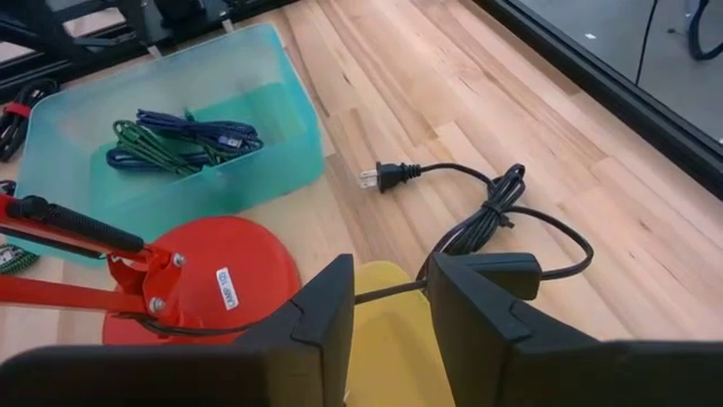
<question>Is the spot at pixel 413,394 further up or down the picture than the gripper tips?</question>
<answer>down</answer>
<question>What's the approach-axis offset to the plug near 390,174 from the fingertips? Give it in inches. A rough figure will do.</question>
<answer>8 inches</answer>
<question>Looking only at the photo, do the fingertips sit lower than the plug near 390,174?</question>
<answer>yes</answer>
